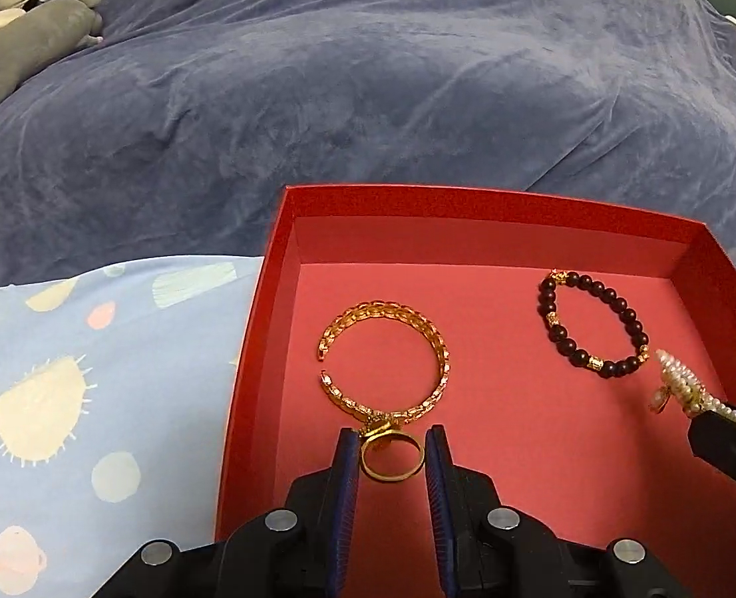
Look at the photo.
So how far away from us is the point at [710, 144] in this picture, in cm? 53.9
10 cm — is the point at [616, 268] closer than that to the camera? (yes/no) no
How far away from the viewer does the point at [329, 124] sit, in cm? 55.2
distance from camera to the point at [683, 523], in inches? 4.7
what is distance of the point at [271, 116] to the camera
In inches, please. 21.3
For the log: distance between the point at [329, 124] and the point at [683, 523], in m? 0.586
